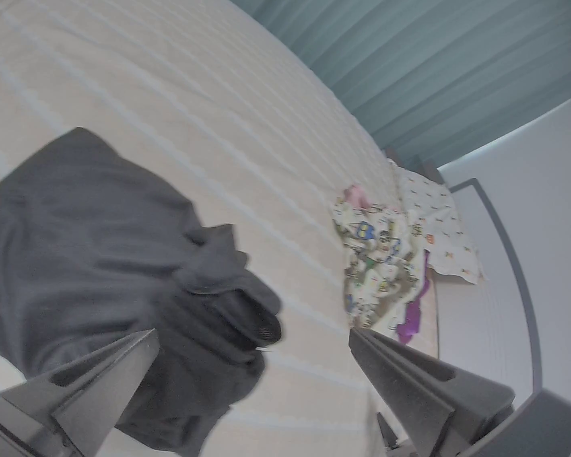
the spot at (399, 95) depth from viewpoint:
1164 mm
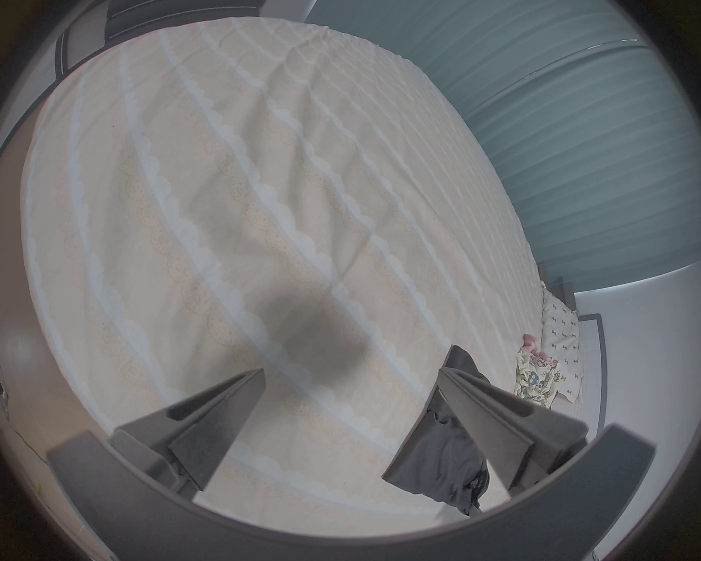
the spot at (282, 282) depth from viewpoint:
146 mm
